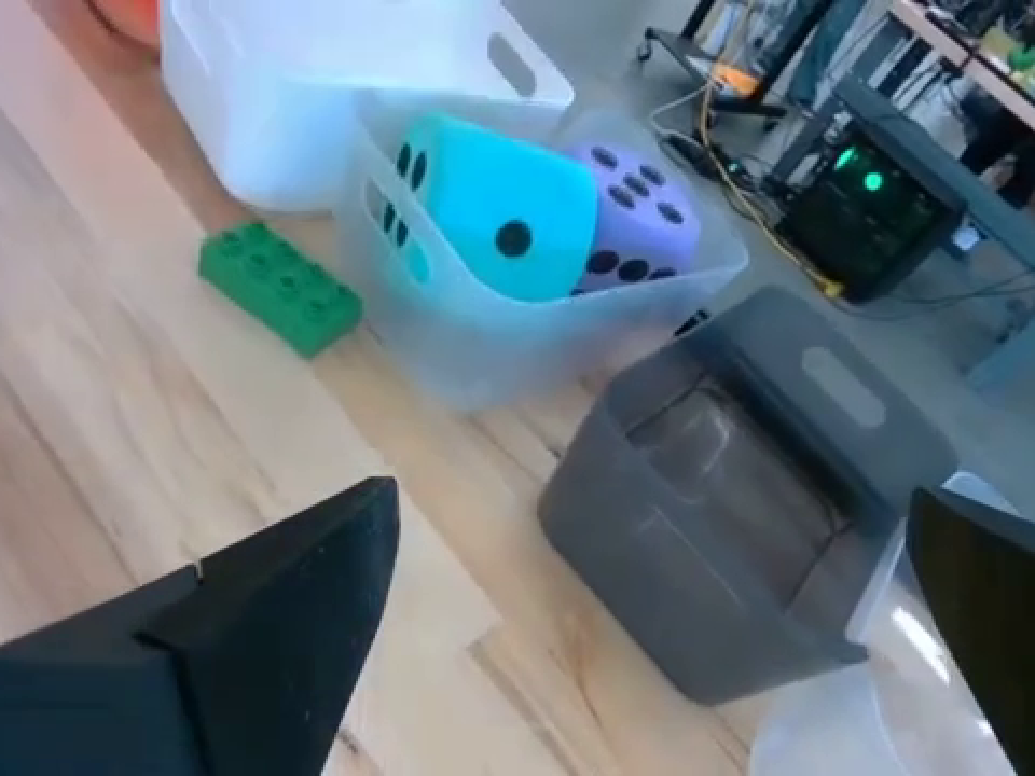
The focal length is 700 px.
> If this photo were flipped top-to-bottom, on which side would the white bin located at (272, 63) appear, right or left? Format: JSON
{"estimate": "left"}
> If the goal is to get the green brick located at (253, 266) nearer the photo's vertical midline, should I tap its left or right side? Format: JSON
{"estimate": "left"}
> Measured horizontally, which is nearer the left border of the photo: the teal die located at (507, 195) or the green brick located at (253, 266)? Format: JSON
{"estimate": "the green brick"}
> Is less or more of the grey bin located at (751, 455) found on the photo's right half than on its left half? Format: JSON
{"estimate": "more"}
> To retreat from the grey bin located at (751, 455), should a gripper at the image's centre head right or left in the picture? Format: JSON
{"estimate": "left"}
